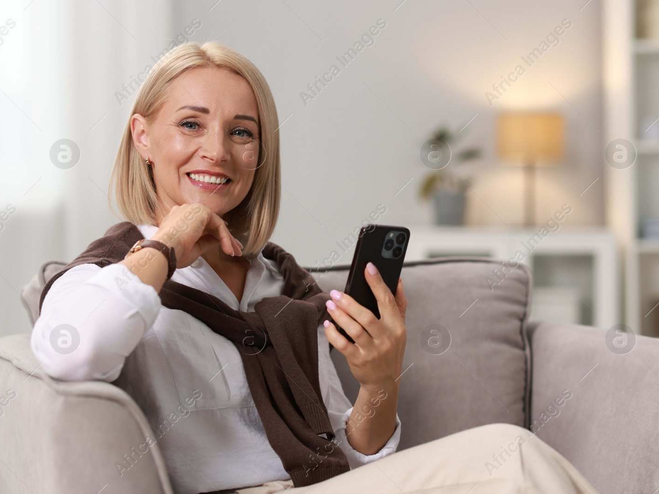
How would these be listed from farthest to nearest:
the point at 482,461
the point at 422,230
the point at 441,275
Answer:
the point at 422,230 > the point at 441,275 > the point at 482,461

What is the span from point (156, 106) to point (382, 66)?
2.16 metres

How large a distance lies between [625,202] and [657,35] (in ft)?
2.76

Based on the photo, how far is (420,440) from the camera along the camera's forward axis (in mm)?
1149

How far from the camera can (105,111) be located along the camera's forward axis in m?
2.36

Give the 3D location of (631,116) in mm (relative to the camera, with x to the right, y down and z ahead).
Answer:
(1474, -637, 2776)

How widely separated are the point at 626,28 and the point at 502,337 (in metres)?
2.26

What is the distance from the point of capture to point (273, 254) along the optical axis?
1.19 meters

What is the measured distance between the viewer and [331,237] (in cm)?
287

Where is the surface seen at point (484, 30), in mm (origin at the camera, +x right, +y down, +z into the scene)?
(822, -1149, 3040)

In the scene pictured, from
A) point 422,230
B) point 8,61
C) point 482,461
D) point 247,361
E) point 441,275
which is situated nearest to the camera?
point 482,461

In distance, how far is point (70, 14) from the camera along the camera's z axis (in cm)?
231

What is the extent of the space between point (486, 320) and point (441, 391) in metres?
0.19

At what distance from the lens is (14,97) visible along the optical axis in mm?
2189

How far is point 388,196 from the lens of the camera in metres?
2.98

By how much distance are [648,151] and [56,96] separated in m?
2.70

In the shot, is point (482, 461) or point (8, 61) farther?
point (8, 61)

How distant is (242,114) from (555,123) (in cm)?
221

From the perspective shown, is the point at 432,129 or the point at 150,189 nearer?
the point at 150,189

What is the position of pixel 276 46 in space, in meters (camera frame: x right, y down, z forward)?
(-0.26, -0.97, 2.79)

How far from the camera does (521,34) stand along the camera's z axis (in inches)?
119

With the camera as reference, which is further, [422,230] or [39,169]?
[422,230]

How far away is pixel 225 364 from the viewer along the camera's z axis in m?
0.88
